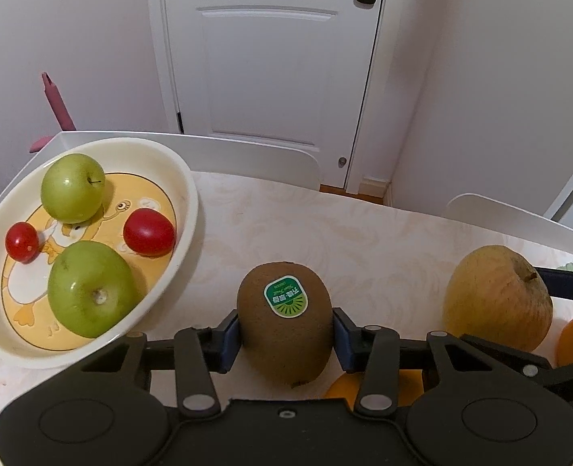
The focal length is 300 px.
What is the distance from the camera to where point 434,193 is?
713 mm

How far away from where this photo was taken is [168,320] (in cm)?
16.7

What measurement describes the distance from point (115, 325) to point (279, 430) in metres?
0.118

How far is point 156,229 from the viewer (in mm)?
175

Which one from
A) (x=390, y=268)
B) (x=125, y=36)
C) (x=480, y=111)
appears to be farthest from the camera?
(x=125, y=36)

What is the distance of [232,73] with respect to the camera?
3.348ft

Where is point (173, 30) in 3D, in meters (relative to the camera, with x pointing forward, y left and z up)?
(0.896, 0.428, 0.777)

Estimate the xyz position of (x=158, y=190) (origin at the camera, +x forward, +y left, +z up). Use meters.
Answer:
(0.224, 0.102, 0.034)

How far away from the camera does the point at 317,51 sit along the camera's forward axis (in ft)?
2.950

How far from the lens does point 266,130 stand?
120.3 centimetres

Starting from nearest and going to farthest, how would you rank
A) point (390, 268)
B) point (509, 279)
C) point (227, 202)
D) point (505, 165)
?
point (509, 279) → point (390, 268) → point (227, 202) → point (505, 165)

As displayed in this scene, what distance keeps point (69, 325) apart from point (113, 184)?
148 millimetres

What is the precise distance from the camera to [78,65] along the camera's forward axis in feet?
2.056

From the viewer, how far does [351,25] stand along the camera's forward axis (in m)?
0.795

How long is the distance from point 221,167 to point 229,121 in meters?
1.066

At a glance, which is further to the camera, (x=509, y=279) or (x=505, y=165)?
(x=505, y=165)

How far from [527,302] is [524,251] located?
135 mm

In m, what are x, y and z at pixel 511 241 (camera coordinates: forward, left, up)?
(0.215, -0.201, -0.005)

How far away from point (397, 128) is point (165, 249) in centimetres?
109.6

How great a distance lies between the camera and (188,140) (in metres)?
0.223

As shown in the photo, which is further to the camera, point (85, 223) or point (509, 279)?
point (85, 223)

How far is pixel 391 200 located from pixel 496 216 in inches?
39.92
